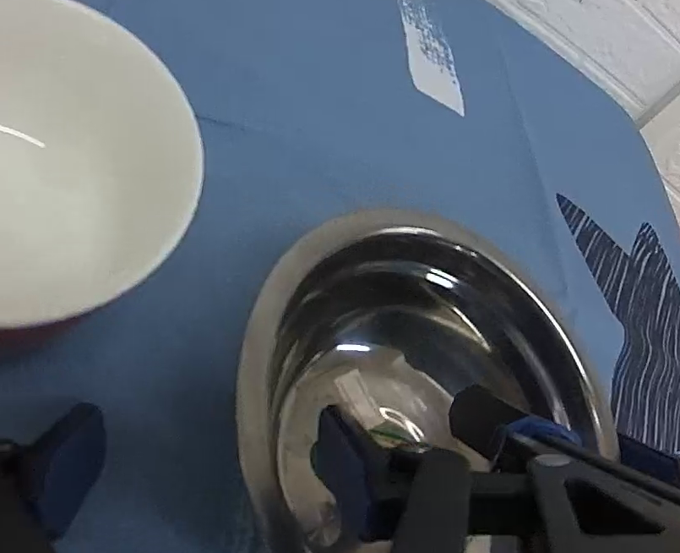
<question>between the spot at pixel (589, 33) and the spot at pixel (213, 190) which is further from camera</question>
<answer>spot at pixel (589, 33)</answer>
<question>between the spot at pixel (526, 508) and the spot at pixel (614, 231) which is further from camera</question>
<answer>spot at pixel (614, 231)</answer>
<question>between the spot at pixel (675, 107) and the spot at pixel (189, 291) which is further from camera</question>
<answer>spot at pixel (675, 107)</answer>
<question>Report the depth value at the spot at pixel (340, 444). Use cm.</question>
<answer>12.6</answer>
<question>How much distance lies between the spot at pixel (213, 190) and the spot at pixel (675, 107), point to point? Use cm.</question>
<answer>55.0</answer>
